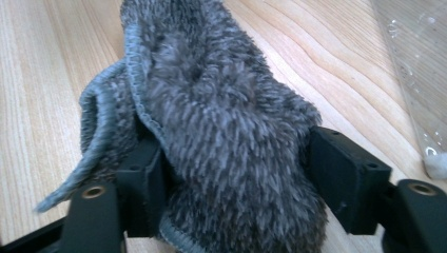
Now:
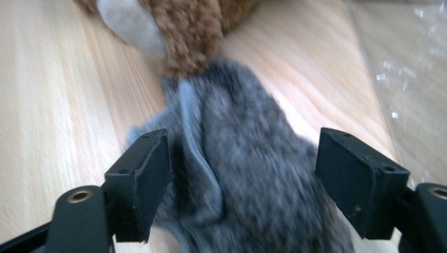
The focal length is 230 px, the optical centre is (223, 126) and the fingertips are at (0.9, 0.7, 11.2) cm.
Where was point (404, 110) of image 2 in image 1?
[416, 54]
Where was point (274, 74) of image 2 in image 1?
[259, 21]
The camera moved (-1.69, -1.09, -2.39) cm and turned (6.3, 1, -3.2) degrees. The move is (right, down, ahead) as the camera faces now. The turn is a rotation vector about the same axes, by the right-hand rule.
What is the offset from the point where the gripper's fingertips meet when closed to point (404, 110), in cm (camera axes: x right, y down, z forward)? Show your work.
Match in image 1: (416, 54)
Lens distortion: small
Corrected for the turn = (416, 54) rotated by (-6.3, -1, 3.2) degrees = (407, 92)
Parallax in y = 92 − 110 = -18 px
Pixels from centre = 92 − 126 = -34 px
Depth = (focal length × move down − pixels from centre × move ahead) ÷ parallax = (230 × (-1.09) − (-34) × (-2.39)) ÷ (-18) = (-250.7 − 81.26) ÷ (-18) = -331.96 ÷ (-18) = 18.4 cm
Right of the camera ≈ 14.7 cm
Down from the camera ≈ -1.3 cm
From the fingertips = (right, down, depth) − fingertips = (14.7, -1.3, 18.4) − (0.9, 0.7, 11.2) = (13.8, -2.0, 7.2) cm
If I closed now, would that point be between the fingertips? no
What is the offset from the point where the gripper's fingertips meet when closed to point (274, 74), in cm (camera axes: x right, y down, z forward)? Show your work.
Match in image 1: (259, 21)
Lens distortion: small
Corrected for the turn = (259, 21) rotated by (-6.3, -1, 3.2) degrees = (258, 52)
Parallax in y = 52 − 74 = -22 px
Pixels from centre = 52 − 126 = -74 px
Depth = (focal length × move down − pixels from centre × move ahead) ÷ parallax = (230 × (-1.09) − (-74) × (-2.39)) ÷ (-22) = (-250.7 − 176.86) ÷ (-22) = -427.56 ÷ (-22) = 19.4 cm
Right of the camera = (x − centre x) × depth ÷ focal length = (274 − 223) × 19.4 ÷ 230 = 4.3 cm
Down from the camera = (y − centre y) × depth ÷ focal length = (74 − 126) × 19.4 ÷ 230 = -4.4 cm
From the fingertips = (right, down, depth) − fingertips = (4.3, -4.4, 19.4) − (0.9, 0.7, 11.2) = (3.4, -5.1, 8.2) cm
If I closed now, would that point be between the fingertips? no
